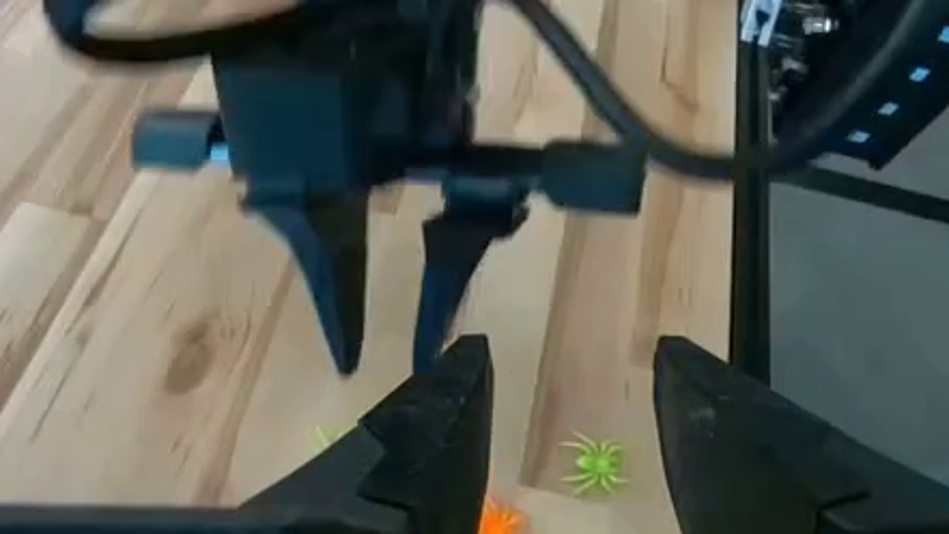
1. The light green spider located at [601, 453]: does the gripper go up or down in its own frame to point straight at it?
down
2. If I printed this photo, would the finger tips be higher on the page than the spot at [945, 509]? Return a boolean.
true
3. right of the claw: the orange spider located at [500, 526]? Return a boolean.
false
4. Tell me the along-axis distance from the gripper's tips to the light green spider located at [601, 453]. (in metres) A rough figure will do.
around 0.17 metres
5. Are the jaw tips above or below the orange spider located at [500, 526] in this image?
above
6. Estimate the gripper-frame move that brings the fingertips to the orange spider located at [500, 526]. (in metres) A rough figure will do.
left 0.02 metres, down 0.16 metres, forward 0.14 metres
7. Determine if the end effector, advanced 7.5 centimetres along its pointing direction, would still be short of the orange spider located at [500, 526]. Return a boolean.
true
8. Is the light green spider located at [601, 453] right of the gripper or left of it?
right
